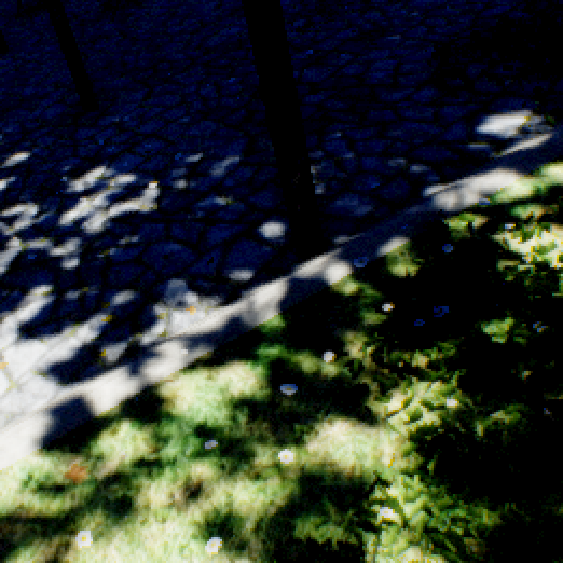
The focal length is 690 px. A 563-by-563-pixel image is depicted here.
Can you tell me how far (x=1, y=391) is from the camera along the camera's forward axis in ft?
14.8

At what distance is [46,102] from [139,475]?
699 cm

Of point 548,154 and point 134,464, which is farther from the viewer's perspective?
point 548,154

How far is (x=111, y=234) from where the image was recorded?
19.5 ft

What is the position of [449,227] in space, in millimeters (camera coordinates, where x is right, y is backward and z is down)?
(1141, -5102, -384)

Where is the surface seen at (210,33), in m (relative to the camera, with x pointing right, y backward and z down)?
(-1.11, -10.11, -3.67)

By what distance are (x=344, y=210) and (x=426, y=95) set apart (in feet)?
6.67

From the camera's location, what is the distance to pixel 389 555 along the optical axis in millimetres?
3171

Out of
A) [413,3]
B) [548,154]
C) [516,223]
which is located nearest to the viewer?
[516,223]

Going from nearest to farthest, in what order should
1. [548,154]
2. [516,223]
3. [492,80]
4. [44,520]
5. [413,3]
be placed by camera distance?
[44,520] → [516,223] → [548,154] → [492,80] → [413,3]

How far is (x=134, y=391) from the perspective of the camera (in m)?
4.28

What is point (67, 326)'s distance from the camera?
4.96 meters

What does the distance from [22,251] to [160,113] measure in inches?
109

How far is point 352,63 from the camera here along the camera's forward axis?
7.97m

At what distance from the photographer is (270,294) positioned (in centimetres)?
473

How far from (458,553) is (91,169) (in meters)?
5.41

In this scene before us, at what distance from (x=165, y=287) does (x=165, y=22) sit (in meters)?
7.47

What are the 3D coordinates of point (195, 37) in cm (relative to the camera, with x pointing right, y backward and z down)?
(-133, -1010, -361)

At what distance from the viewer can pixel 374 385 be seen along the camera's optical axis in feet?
13.2

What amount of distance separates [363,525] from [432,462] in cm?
46

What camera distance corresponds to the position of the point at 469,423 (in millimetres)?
3616

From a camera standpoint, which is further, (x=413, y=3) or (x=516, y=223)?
(x=413, y=3)
